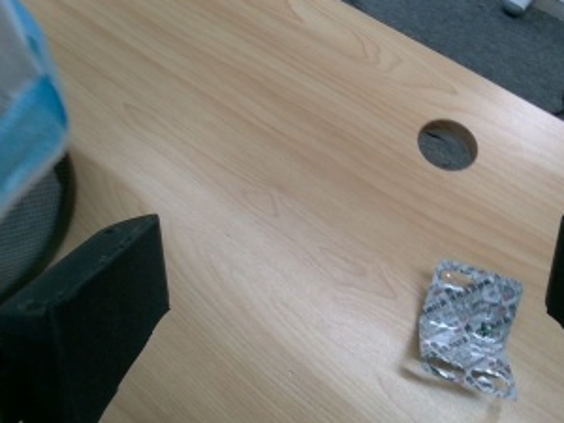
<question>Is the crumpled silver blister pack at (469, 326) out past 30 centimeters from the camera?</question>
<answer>no</answer>
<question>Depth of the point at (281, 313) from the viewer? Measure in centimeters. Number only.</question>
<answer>26.5</answer>
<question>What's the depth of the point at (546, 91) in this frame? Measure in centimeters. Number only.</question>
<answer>112.4</answer>
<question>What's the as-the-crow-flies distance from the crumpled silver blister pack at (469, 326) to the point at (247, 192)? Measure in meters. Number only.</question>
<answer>0.175</answer>
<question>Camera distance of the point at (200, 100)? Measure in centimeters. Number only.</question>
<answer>33.4</answer>
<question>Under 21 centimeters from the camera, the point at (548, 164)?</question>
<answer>no</answer>
